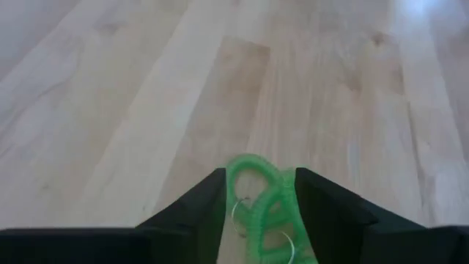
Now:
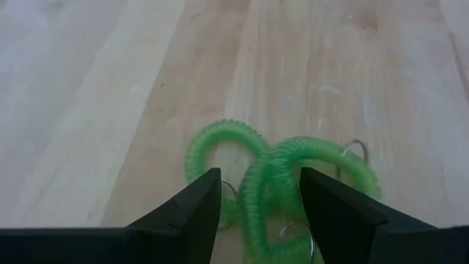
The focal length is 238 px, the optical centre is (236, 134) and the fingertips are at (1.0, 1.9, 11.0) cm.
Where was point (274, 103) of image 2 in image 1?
[284, 139]
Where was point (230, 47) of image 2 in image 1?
[253, 88]
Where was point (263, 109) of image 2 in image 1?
[276, 143]
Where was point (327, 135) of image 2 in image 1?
[320, 169]
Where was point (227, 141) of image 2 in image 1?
[249, 169]
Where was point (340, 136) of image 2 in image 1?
[329, 171]
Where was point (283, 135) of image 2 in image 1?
[290, 165]
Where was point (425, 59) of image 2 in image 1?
[390, 119]
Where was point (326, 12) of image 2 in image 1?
[326, 73]
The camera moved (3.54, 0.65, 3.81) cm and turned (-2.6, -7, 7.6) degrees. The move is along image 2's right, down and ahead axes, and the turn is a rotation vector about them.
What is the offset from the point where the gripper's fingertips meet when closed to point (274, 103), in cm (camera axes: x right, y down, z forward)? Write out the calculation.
Match in image 1: (284, 139)
Lens distortion: small
With the camera's turn undone = (284, 139) rotated by (2.6, 7, -7.6) degrees = (315, 120)
Disparity in x = 315 - 274 = 41 px
Pixels from centre = 315 - 236 = 79 px
Depth = (focal length * move right - pixels from centre * move ahead) / disparity = (238 * 3.54 - 79 * 3.81) / 41 = (842.52 - 300.99) / 41 = 541.53 / 41 = 13.2 cm
Right of the camera = (x - centre x) * depth / focal length = (274 - 236) * 13.2 / 238 = 2.1 cm
Down from the camera = (y - centre y) * depth / focal length = (103 - 134) * 13.2 / 238 = -1.7 cm
Offset = (right, down, depth) - fingertips = (2.1, -1.7, 13.2) - (1.0, 1.9, 11.0) = (1.1, -3.6, 2.2) cm
Between the fingers? no
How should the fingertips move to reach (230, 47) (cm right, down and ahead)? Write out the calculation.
Match in image 1: (253, 88)
Lens distortion: small
With the camera's turn undone = (253, 88) rotated by (2.6, 7, -7.6) degrees = (276, 72)
Disparity in x = 276 - 230 = 46 px
Pixels from centre = 276 - 236 = 40 px
Depth = (focal length * move right - pixels from centre * move ahead) / disparity = (238 * 3.54 - 40 * 3.81) / 46 = (842.52 - 152.4) / 46 = 690.12 / 46 = 15.0 cm
Right of the camera = (x - centre x) * depth / focal length = (230 - 236) * 15.0 / 238 = -0.4 cm
Down from the camera = (y - centre y) * depth / focal length = (47 - 134) * 15.0 / 238 = -5.5 cm
Offset = (right, down, depth) - fingertips = (-0.4, -5.5, 15.0) - (1.0, 1.9, 11.0) = (-1.4, -7.4, 4.0) cm
Between the fingers? no
